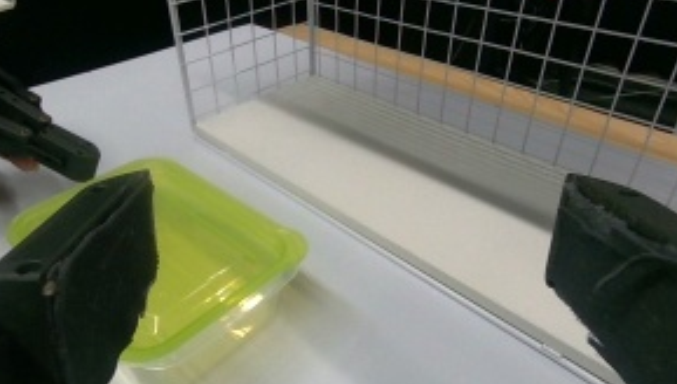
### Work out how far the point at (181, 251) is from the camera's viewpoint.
32.6cm.

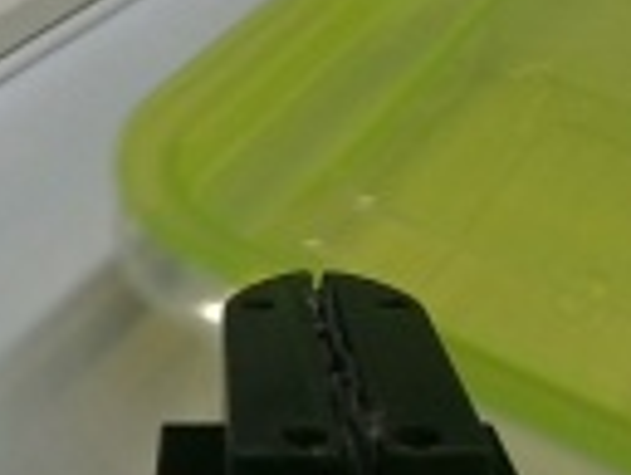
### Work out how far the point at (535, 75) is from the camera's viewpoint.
23.0cm.

